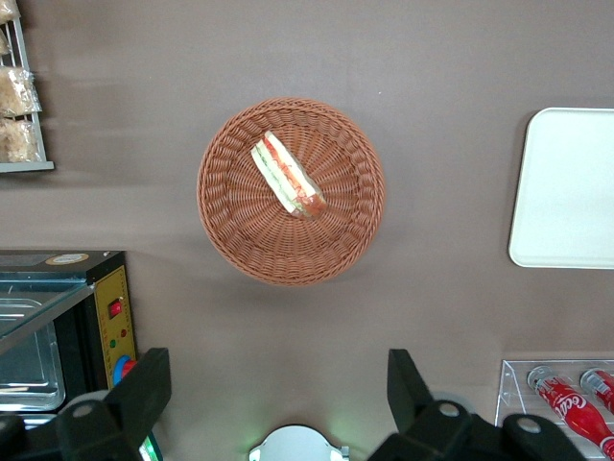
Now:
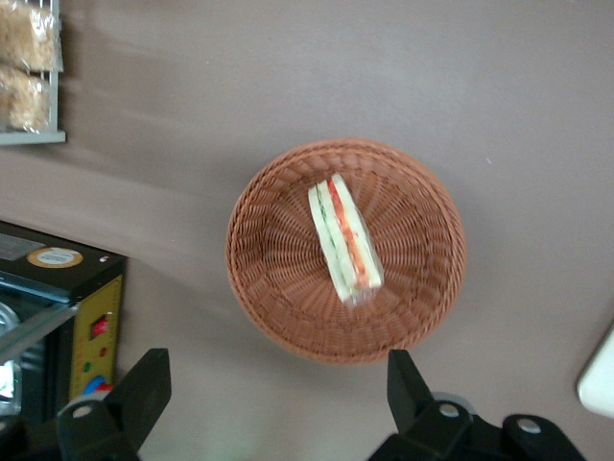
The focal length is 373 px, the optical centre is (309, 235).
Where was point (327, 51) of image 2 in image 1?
[236, 44]
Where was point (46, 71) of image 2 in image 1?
[28, 114]
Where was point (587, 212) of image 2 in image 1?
[464, 111]
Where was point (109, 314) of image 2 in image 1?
[121, 299]
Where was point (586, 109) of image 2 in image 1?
[434, 35]
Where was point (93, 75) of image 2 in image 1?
[65, 111]
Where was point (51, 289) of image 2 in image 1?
[69, 275]
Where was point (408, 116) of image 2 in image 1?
[309, 76]
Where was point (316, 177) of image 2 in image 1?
[254, 140]
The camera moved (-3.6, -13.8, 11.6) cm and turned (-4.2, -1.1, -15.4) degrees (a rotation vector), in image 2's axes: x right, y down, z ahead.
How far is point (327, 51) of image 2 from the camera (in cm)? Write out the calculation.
Match in image 1: (236, 44)
Lens distortion: small
Without the rotation = (236, 44) rotated by (4.2, 1.1, 15.4) degrees = (300, -3)
Parallax in y = -3 - 51 = -54 px
Pixels from centre = -3 - 235 = -238 px
Depth = (focal length * move down - pixels from centre * move ahead) / parallax = (373 * (-13.8) - (-238) * 11.6) / (-54) = (-5147.4 - (-2760.8)) / (-54) = -2386.6 / (-54) = 44.2 cm
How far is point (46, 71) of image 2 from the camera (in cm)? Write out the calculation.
Match in image 1: (28, 114)
Lens distortion: small
Without the rotation = (28, 114) rotated by (4.2, 1.1, 15.4) degrees = (76, 13)
Parallax in y = 13 - 71 = -58 px
Pixels from centre = 13 - 235 = -222 px
Depth = (focal length * move down - pixels from centre * move ahead) / parallax = (373 * (-13.8) - (-222) * 11.6) / (-58) = (-5147.4 - (-2575.2)) / (-58) = -2572.2 / (-58) = 44.3 cm
